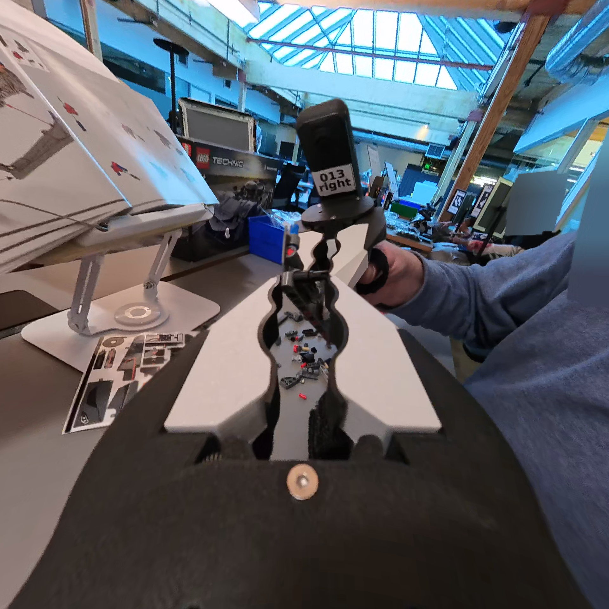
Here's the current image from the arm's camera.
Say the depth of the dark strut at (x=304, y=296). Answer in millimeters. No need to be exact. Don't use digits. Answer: One hundred thirty-eight millimetres.
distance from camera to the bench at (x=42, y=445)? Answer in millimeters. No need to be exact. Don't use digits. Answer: Two hundred thirty-two millimetres.
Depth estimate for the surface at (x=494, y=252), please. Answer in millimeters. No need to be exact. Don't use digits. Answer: One thousand seven hundred thirteen millimetres.
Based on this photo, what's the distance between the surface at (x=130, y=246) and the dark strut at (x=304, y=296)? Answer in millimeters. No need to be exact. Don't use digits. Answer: Eight hundred ninety-three millimetres.
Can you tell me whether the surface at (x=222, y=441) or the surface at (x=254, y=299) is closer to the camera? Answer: The surface at (x=222, y=441).
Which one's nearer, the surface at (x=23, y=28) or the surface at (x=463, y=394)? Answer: The surface at (x=463, y=394).
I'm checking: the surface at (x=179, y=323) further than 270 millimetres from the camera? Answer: Yep.
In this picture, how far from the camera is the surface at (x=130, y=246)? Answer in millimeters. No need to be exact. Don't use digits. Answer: Eight hundred fourteen millimetres.
